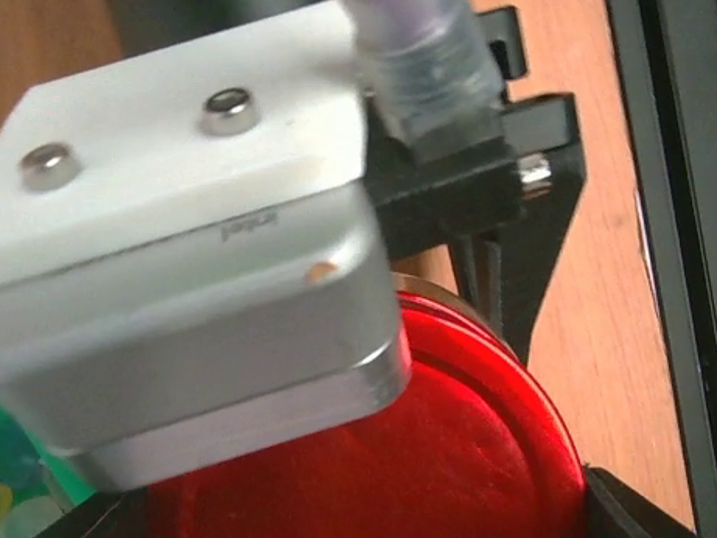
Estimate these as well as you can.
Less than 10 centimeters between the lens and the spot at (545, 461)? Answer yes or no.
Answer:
Yes.
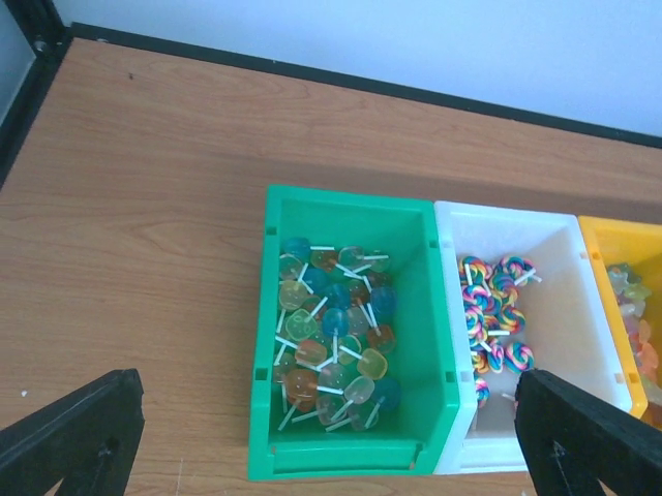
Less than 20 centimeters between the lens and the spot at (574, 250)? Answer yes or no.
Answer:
No.
